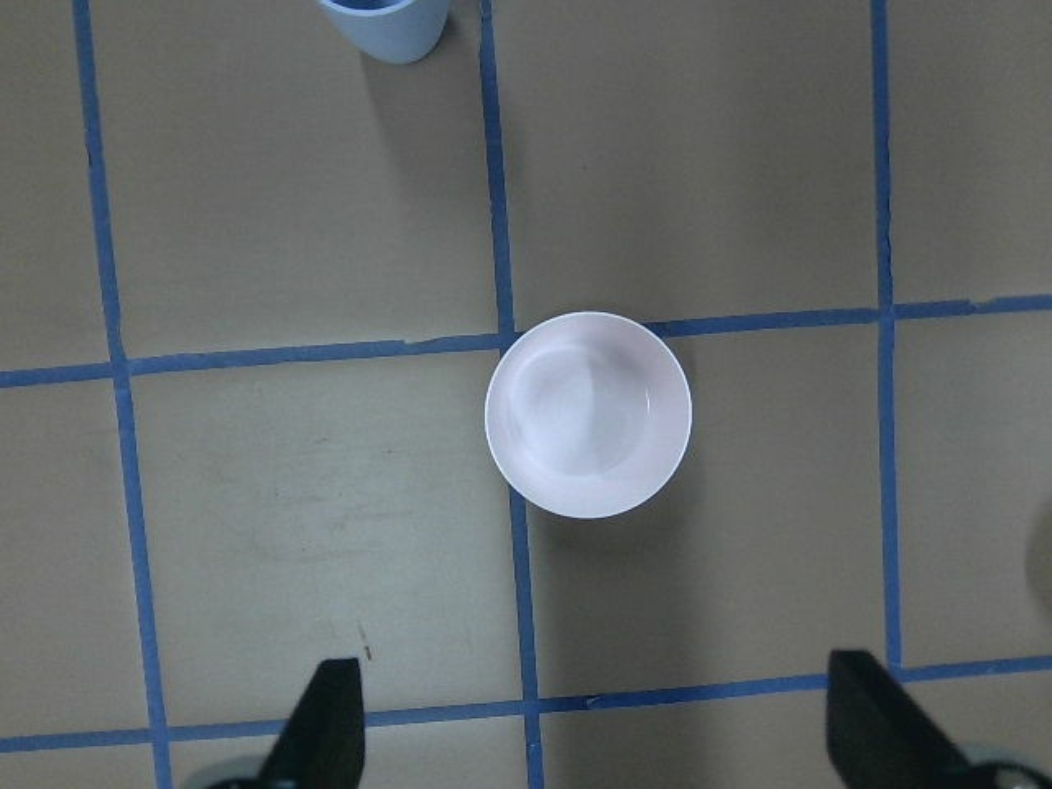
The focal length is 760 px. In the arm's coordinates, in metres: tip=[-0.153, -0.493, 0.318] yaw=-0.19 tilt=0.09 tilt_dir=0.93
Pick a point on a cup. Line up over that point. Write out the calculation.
Cup: at (396, 32)
Where the gripper would land: (536, 473)
Offset right in the image ≈ -0.070 m
Offset up in the image ≈ 0.240 m
Image right, in the arm's axes = (cos(yaw), sin(yaw)) = (cos(-0.19), sin(-0.19)) = (0.982, -0.189)
Image up, in the arm's axes = (-sin(yaw), cos(yaw)) = (0.189, 0.982)
Move = offset right * image right + offset up * image up = -0.070 * (0.982, -0.189) + 0.240 * (0.189, 0.982) = (-0.023, 0.249) m
New position = tip + move = (-0.153, -0.493) + (-0.023, 0.249) = (-0.176, -0.244) m
Length of the move = sqrt((-0.023)^2 + 0.249^2) = 0.250 m
Already lined up (within 0.02 m)? 0.250 >= 0.02, so no
